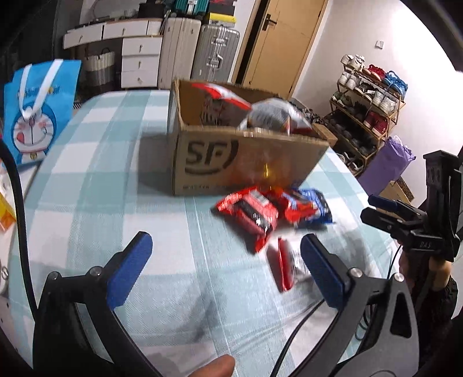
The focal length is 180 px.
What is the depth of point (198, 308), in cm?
16.0
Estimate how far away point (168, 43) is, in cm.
145.2
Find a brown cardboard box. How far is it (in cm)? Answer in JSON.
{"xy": [213, 159], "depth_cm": 23.0}
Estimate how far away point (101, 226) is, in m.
0.189
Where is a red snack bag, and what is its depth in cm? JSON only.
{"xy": [251, 208], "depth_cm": 24.8}
